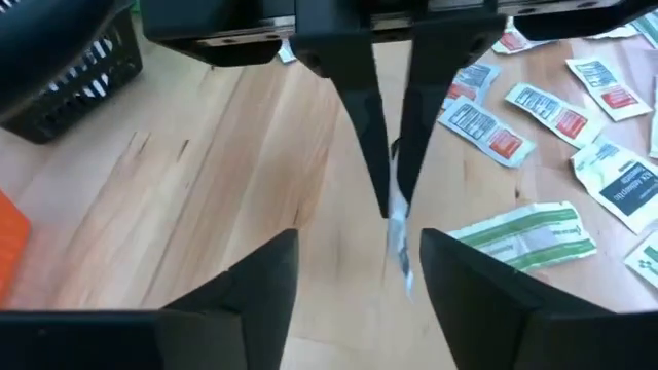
**Question:** Seen from the wrist camera, if the arm fetches the white packet at (467, 118) and brings it back to the gripper's starting point, is the trip out a move to the left?
**Answer:** no

**Question:** If you counted objects on each side of the photo's vertical midline, which side's count, left or right, would include the white packet at (467, 118)?
**Answer:** right

